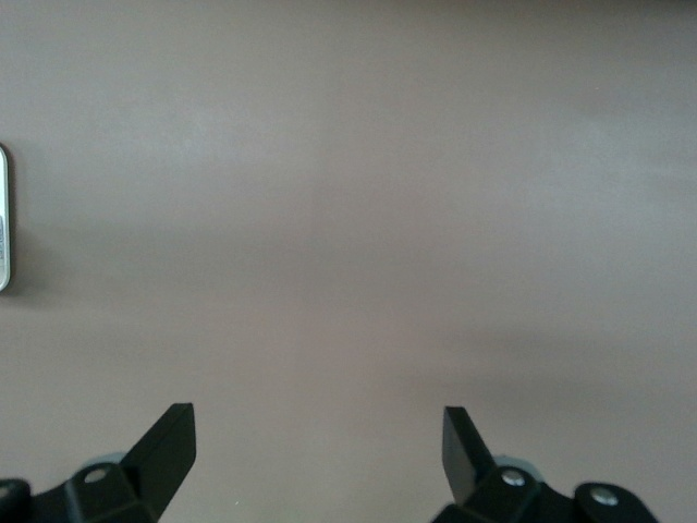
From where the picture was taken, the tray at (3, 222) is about 23 inches away.
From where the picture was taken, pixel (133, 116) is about 22 inches away.
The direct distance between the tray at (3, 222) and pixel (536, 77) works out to 30 inches.
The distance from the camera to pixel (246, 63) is 22 inches.
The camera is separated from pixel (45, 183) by 23 inches.
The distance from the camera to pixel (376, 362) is 24 inches.
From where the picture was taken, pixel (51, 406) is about 25 inches away.
